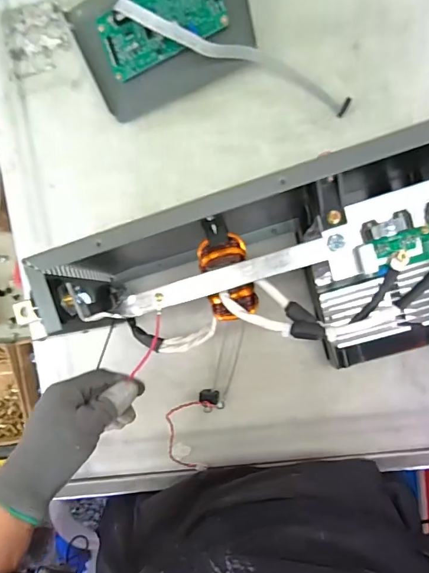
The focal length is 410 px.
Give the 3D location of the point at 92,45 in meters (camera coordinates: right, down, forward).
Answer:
(-0.138, -0.259, 0.541)

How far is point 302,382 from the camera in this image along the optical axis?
50.6cm

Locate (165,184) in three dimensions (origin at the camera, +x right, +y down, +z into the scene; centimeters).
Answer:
(-5.9, -11.3, 54.6)

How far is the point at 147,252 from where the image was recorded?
528 mm

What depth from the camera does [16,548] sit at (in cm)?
28.0

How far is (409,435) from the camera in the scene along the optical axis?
0.479 m

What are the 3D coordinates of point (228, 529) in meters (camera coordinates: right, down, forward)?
(0.012, 0.205, 0.310)

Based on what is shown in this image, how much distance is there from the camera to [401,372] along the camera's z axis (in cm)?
48.8

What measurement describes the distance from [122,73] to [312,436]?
1.594 feet

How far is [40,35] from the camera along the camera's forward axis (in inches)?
22.75

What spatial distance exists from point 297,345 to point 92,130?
0.365 meters

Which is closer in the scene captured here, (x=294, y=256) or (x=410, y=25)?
(x=294, y=256)

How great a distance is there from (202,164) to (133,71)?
0.124 m

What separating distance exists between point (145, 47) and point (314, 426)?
480 mm

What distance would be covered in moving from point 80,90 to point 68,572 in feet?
1.749

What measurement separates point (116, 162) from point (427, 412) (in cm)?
49.3

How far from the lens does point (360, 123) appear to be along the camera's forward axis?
0.522 m

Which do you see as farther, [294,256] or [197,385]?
[197,385]

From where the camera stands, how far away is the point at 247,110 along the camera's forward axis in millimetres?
531

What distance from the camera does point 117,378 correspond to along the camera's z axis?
15.15 inches
